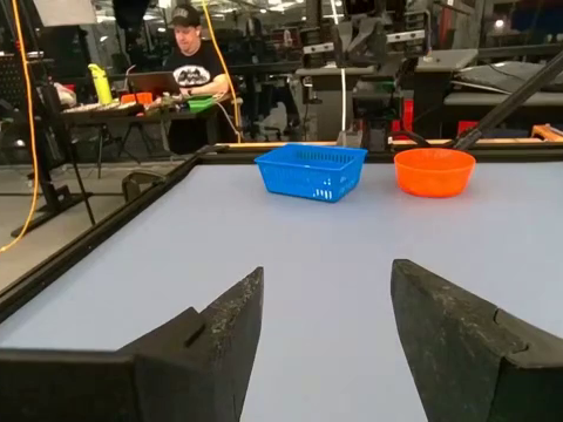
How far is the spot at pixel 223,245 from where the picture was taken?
approximately 472 mm
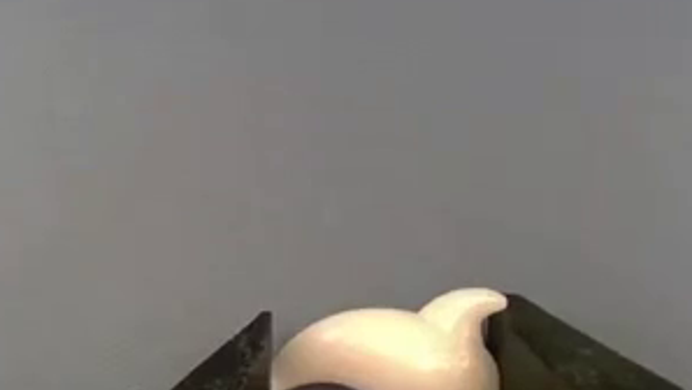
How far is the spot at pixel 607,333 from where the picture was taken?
approximately 112 mm
